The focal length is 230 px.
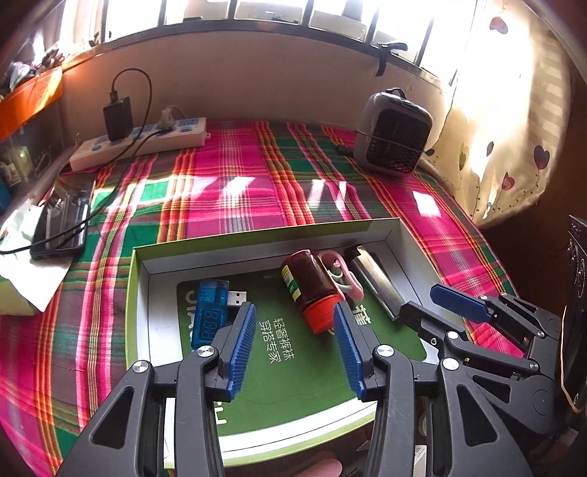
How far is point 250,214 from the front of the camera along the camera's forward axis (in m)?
0.228

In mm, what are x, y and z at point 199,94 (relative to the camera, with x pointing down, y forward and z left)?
(-301, 338, 182)

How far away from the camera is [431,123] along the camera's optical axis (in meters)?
0.269

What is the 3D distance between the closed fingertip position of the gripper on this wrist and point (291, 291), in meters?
0.031

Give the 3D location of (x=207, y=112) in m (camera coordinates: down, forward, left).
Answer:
(-0.275, 0.371, 0.172)

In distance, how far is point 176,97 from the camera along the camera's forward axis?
326mm

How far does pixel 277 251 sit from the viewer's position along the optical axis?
18.9 cm

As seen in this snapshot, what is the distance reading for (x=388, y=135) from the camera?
0.290 meters

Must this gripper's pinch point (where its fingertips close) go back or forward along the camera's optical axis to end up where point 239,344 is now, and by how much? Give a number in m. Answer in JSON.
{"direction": "back", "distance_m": 0.046}

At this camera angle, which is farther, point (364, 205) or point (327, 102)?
point (327, 102)

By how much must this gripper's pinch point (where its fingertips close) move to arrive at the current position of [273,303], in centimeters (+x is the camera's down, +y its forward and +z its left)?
(0.6, 3.9, 1.5)

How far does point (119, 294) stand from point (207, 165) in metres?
0.199

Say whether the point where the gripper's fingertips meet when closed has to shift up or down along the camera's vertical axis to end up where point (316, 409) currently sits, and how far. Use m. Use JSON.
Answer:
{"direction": "down", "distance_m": 0.073}

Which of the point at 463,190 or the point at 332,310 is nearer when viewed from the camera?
the point at 332,310

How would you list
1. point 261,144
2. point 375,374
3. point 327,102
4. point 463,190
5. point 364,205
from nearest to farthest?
point 375,374
point 364,205
point 261,144
point 327,102
point 463,190

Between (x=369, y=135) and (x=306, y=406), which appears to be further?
(x=369, y=135)

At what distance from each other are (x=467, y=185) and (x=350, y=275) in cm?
50.6

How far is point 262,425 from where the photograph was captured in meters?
0.111

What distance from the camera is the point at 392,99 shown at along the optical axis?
0.254 meters

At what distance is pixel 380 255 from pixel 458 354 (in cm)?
14.3

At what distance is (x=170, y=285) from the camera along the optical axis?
6.31 inches

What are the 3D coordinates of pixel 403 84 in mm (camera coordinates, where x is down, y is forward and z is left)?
(-385, 378, -258)

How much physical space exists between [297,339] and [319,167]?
25.1 centimetres

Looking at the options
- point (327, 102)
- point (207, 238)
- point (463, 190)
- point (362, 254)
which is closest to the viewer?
point (207, 238)

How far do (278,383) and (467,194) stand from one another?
1.945 ft

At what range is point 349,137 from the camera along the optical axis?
1.414 feet
